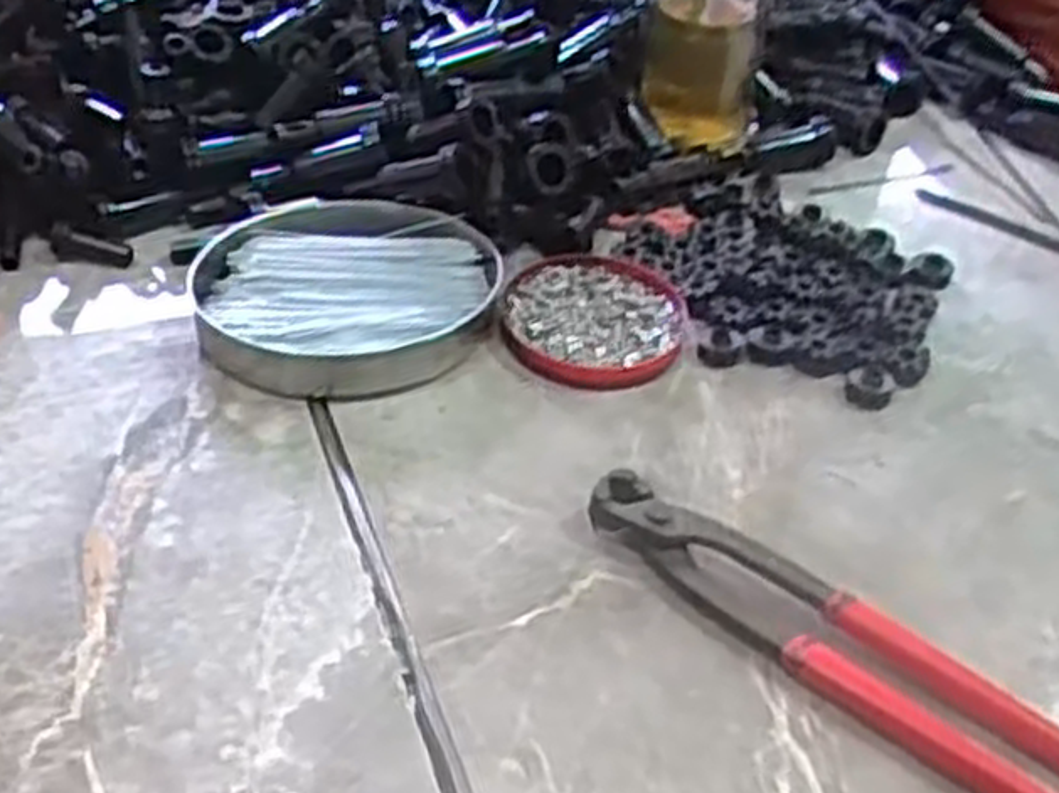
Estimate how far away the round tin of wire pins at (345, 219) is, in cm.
58.0
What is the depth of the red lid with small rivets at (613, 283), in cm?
58.5
